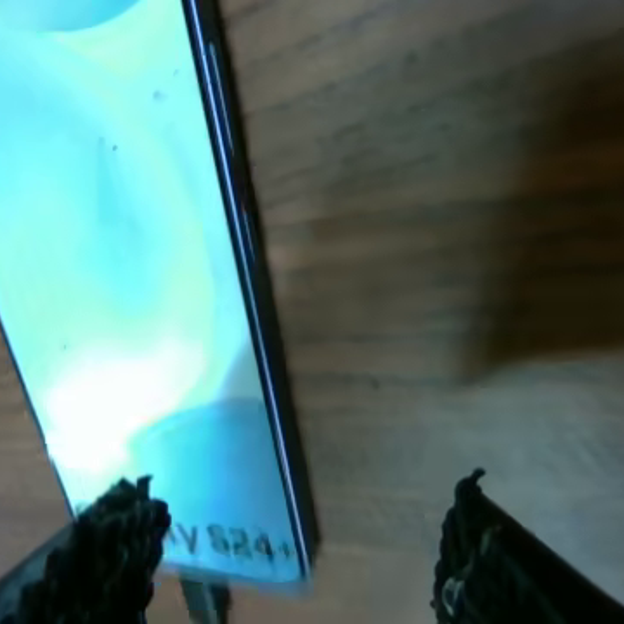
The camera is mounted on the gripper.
* **jaw tip to the phone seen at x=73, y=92 distance:** 0.093 m
